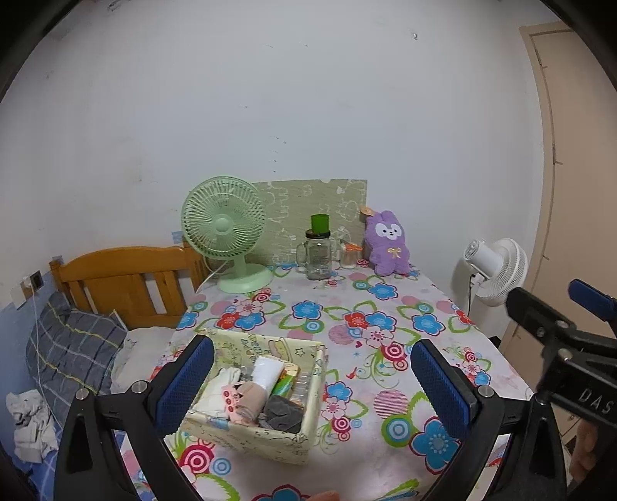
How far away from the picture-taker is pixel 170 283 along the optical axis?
78.5 centimetres

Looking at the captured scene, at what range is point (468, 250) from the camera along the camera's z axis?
78.4 cm

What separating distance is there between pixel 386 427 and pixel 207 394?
0.875 ft

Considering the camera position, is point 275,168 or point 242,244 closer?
point 242,244

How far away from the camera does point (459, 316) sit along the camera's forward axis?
0.502m

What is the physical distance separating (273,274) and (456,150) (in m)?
0.846

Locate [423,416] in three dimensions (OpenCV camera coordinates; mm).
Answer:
(173, 226, 284)

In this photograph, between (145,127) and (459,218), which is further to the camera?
(459,218)

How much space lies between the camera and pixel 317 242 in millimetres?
677

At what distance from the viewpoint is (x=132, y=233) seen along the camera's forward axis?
0.717 m

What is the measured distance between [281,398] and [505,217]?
1229 mm

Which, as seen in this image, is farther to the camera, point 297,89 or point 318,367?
point 297,89

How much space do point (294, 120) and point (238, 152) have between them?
0.674 ft

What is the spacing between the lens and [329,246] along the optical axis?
69.4 cm

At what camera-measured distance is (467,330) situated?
45.0 cm

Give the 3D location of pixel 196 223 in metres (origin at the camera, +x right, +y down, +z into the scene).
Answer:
(-0.278, -0.112, 0.524)

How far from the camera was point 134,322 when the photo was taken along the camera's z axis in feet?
2.717
